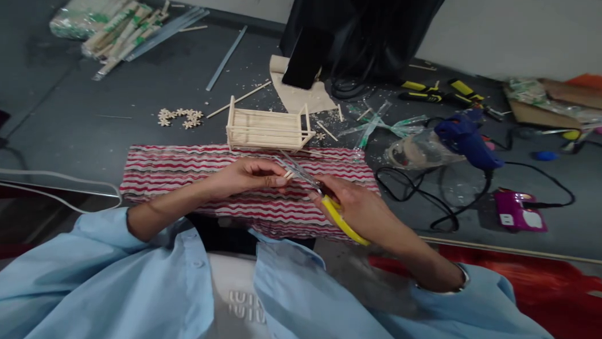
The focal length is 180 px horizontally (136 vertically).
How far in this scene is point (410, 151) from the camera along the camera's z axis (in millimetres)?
381

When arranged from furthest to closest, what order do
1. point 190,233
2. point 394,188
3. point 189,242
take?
point 394,188
point 190,233
point 189,242

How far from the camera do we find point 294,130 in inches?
13.31

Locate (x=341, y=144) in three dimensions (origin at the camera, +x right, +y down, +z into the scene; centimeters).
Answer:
(8.0, -7.1, 41.1)

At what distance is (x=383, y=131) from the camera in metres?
0.457

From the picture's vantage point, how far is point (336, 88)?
0.456 m

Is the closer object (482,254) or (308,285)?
(308,285)

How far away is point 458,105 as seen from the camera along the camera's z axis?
1.926 ft

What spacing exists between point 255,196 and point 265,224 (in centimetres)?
6.7

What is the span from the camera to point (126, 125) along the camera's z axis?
0.274 meters

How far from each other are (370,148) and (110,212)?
491 millimetres

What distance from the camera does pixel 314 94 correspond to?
1.411ft

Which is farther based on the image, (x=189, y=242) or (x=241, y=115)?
(x=241, y=115)

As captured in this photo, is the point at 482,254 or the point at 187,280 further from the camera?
the point at 482,254

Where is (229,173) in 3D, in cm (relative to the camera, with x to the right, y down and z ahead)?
(-10.2, 0.8, 24.2)

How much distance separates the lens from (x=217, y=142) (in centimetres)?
32.2

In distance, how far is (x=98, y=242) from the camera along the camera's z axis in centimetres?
18.4

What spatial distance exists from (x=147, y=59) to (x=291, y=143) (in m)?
0.404

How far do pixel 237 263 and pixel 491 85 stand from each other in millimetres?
916

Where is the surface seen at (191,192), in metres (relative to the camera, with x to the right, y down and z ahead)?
(-0.157, 0.043, 0.234)

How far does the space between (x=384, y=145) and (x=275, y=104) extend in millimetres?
269

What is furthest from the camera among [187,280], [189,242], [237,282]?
[189,242]

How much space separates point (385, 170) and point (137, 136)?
1.632 feet
